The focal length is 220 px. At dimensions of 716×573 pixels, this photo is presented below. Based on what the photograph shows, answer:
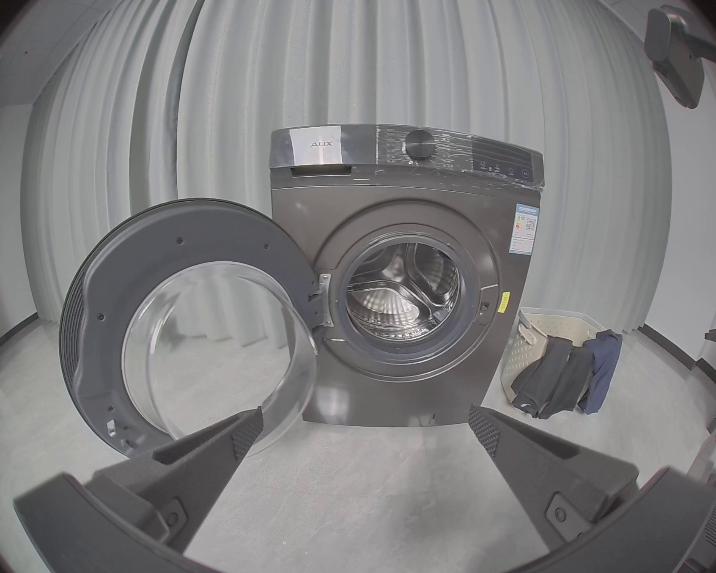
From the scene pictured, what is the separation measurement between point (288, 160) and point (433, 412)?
771 mm

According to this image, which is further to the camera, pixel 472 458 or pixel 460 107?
pixel 460 107

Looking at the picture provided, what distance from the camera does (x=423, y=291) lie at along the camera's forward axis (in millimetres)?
777

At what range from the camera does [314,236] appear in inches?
17.53

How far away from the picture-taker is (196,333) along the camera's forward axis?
251 millimetres

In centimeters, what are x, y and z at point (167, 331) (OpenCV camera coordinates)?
(-23.7, 5.2, 21.6)

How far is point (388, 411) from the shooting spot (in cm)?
60.3

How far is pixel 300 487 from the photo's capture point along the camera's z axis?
44.7 centimetres

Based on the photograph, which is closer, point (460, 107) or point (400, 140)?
point (400, 140)

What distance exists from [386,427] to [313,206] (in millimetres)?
689

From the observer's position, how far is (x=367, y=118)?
0.785 m

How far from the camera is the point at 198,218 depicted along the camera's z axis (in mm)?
232

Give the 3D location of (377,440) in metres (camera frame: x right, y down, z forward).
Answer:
(0.062, 0.491, 0.606)

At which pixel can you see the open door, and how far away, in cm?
[185,315], 23.5 cm

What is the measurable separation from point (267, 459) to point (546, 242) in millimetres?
1485

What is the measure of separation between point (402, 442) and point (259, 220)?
2.364 feet

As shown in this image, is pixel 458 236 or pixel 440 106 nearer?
pixel 458 236

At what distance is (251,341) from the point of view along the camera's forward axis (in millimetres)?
331
